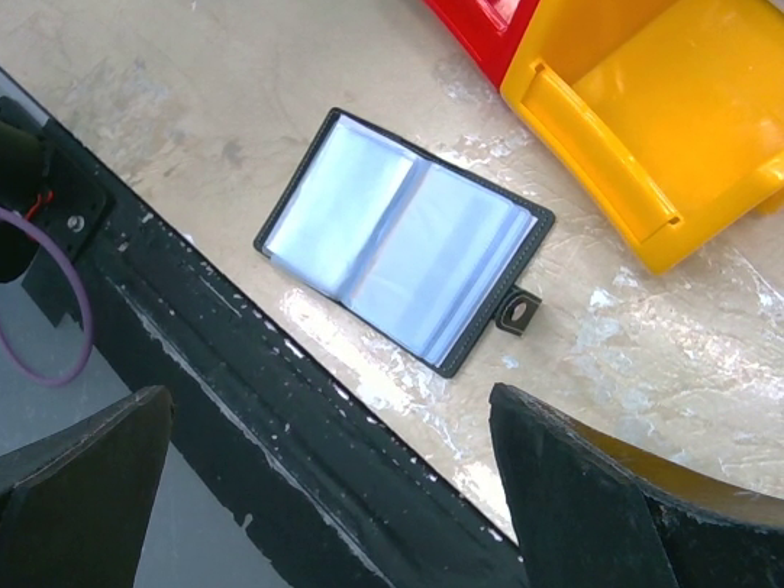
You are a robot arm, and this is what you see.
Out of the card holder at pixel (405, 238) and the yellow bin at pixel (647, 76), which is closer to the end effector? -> card holder
